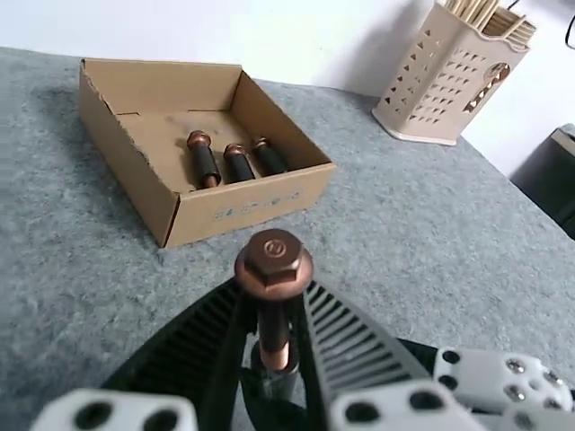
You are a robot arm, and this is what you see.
Question: Who is nearer to the camera, the spot at (567,299) or the spot at (279,55)?
Answer: the spot at (567,299)

Question: Who is nearer to the camera, the spot at (39,279) or the spot at (210,153)?
Answer: the spot at (39,279)

Question: Who is nearer to the camera, the spot at (51,375) or the spot at (401,48)?
Answer: the spot at (51,375)

Question: Let me know whether the spot at (422,125) is farther from the camera than 45 cm.
Answer: yes

Question: How far would I have to move to get from the spot at (210,153) to the spot at (279,55) in a straight line?
Answer: around 24.0 cm

Question: What is the Euclidean distance between the spot at (567,299) and the spot at (422,125)?
Answer: around 28.9 cm

Question: how far apart the spot at (401,48) and the spot at (51,375)
Answer: around 61.4 cm

